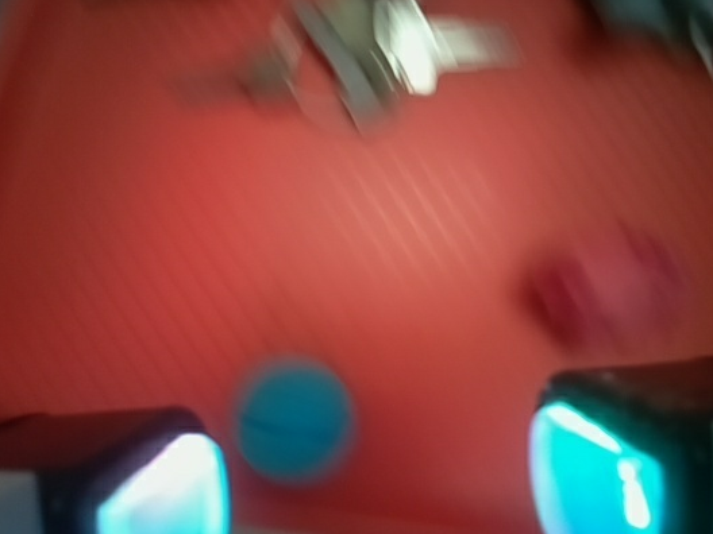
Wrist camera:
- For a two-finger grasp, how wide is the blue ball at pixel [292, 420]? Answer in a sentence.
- The width of the blue ball at pixel [292, 420] is 4.5 cm.
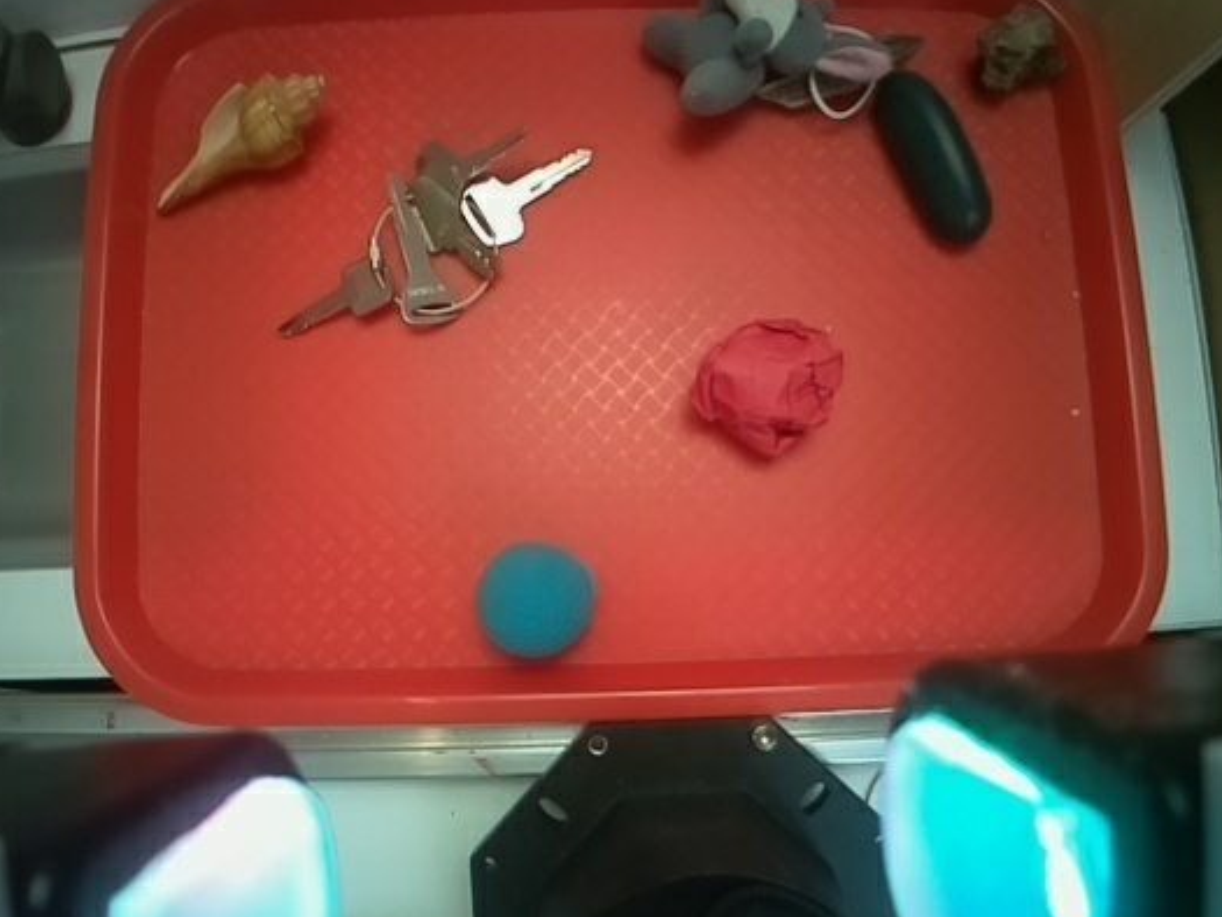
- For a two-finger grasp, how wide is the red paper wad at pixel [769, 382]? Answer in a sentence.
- The width of the red paper wad at pixel [769, 382] is 4.6 cm.
